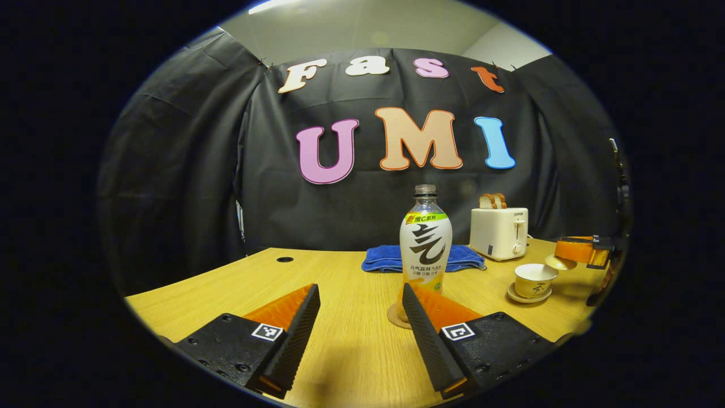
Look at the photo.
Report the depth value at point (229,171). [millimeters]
686 mm.
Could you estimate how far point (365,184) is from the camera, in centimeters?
Looks like 75.9 cm.
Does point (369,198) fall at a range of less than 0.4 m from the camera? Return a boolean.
false
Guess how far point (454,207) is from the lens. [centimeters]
Point (454,207) sits about 72.9 cm away.
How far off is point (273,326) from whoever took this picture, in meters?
Approximately 0.067 m.
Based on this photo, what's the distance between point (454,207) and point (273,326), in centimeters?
It comes to 79.7 cm.
